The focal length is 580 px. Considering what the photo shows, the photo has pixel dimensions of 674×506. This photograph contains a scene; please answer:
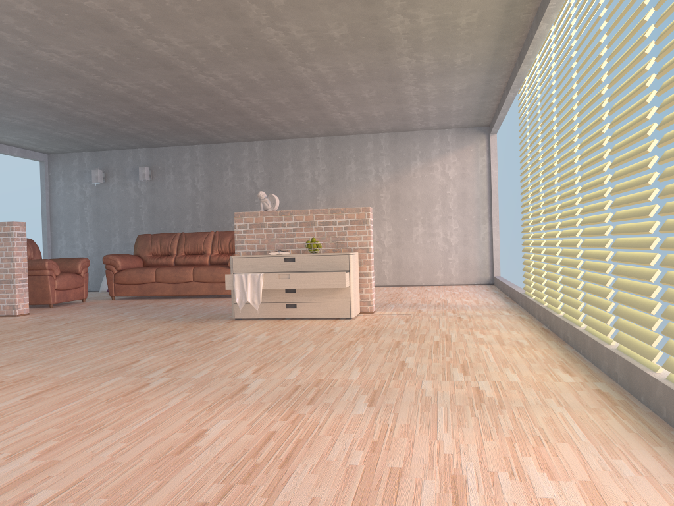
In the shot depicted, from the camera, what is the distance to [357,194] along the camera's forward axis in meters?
9.47

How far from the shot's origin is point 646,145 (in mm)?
2372

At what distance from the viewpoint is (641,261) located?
242cm

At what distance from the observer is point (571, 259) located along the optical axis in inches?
151

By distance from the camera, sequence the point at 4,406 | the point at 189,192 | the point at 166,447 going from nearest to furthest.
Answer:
1. the point at 166,447
2. the point at 4,406
3. the point at 189,192

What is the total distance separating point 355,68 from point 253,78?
1094 millimetres

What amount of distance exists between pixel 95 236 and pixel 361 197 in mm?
4758

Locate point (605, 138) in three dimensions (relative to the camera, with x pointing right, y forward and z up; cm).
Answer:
(136, 295, 58)

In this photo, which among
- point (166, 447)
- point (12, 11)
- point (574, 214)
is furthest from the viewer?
point (12, 11)

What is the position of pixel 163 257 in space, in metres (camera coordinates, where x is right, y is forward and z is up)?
(-2.64, 8.88, -0.08)

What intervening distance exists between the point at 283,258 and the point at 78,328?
6.43 feet

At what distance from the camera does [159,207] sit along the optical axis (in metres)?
10.1

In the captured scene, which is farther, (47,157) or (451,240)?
(47,157)

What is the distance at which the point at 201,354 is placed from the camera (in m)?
3.81

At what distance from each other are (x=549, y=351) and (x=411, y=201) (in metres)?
5.94

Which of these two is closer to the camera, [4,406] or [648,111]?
[648,111]

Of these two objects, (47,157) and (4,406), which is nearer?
(4,406)

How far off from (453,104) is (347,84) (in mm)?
1774

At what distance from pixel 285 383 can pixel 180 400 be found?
52cm

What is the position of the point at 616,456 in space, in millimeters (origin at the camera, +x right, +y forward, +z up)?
(867, 1810, -632)

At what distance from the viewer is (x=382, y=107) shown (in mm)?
7643

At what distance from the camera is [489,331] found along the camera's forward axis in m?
4.43

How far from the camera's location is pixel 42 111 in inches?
287
